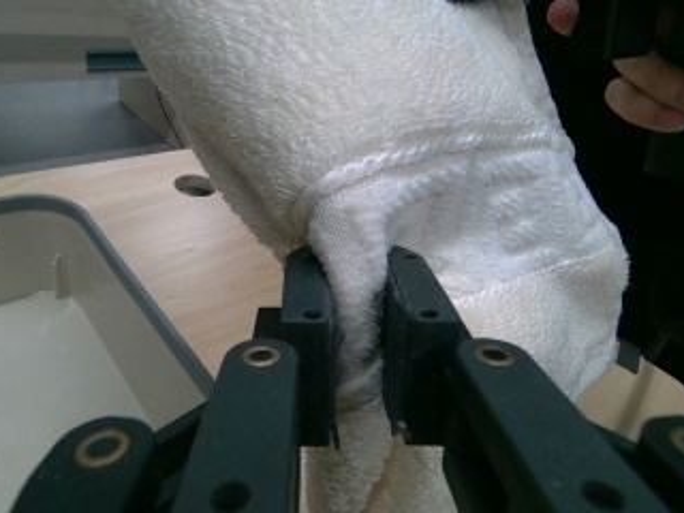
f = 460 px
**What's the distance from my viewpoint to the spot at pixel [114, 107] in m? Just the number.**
1.851

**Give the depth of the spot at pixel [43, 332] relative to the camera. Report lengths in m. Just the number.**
0.316

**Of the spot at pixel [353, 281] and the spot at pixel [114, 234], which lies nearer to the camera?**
spot at pixel [353, 281]

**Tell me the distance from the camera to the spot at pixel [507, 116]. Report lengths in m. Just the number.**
0.135

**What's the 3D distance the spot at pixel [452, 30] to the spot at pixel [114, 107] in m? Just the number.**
2.058

